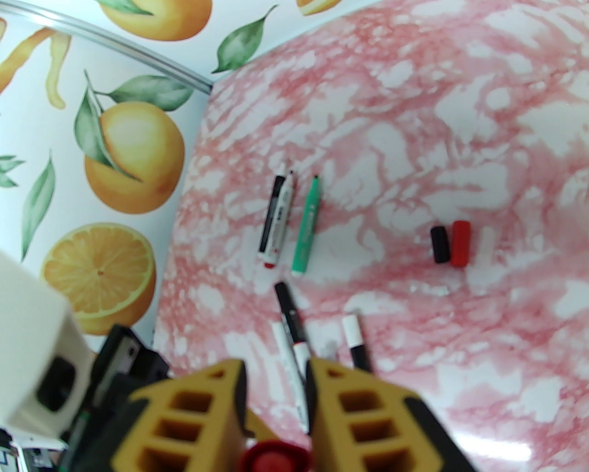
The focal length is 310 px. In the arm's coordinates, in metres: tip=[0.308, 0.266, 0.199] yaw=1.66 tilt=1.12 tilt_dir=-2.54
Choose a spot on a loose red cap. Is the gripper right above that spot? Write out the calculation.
Loose red cap: pixel (460, 243)
Spot straight below the gripper: (283, 375)
Error right in the picture ≈ 0.030 m
Error up in the picture ≈ 0.081 m
Picture right, in the arm's axes = (cos(yaw), sin(yaw)) = (cos(1.66), sin(1.66)) = (-0.089, 0.996)
Picture up, in the arm's axes = (-sin(yaw), cos(yaw)) = (-0.996, -0.089)
Move = error right × picture right + error up × picture up = 0.030 × (-0.089, 0.996) + 0.081 × (-0.996, -0.089) = (-0.083, 0.023) m
Target = tip + move = (0.308, 0.266) + (-0.083, 0.023) = (0.225, 0.289) m
Length of the move = √((-0.083)² + 0.023²) = 0.086 m
Lined up (within 0.02 m)? 0.086 ≥ 0.02, so no
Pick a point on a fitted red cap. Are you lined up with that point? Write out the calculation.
Fitted red cap: pixel (274, 458)
Spot straight below the gripper: (283, 375)
Error right in the picture ≈ 0.018 m, after correcting for the viewing angle (in raw pixels, the point is left of the landing spot)
Error up in the picture ≈ -0.021 m
Picture right, in the arm's axes = (cos(yaw), sin(yaw)) = (cos(1.66), sin(1.66)) = (-0.089, 0.996)
Picture up, in the arm's axes = (-sin(yaw), cos(yaw)) = (-0.996, -0.089)
Move = error right × picture right + error up × picture up = 0.018 × (-0.089, 0.996) + (-0.021) × (-0.996, -0.089) = (0.019, 0.020) m
Target = tip + move = (0.308, 0.266) + (0.019, 0.020) = (0.327, 0.286) m
Length of the move = √(0.019² + 0.020²) = 0.028 m
Lined up (within 0.02 m)? 0.028 ≥ 0.02, so no
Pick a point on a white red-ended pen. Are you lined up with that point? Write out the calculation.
White red-ended pen: pixel (282, 221)
Spot straight below the gripper: (283, 375)
Error right in the picture ≈ -0.176 m
Error up in the picture ≈ 0.168 m
Picture right, in the arm's axes = (cos(yaw), sin(yaw)) = (cos(1.66), sin(1.66)) = (-0.089, 0.996)
Picture up, in the arm's axes = (-sin(yaw), cos(yaw)) = (-0.996, -0.089)
Move = error right × picture right + error up × picture up = -0.176 × (-0.089, 0.996) + 0.168 × (-0.996, -0.089) = (-0.152, -0.190) m
Target = tip + move = (0.308, 0.266) + (-0.152, -0.190) = (0.156, 0.076) m
Length of the move = √((-0.152)² + (-0.190)²) = 0.243 m
Lined up (within 0.02 m)? 0.243 ≥ 0.02, so no
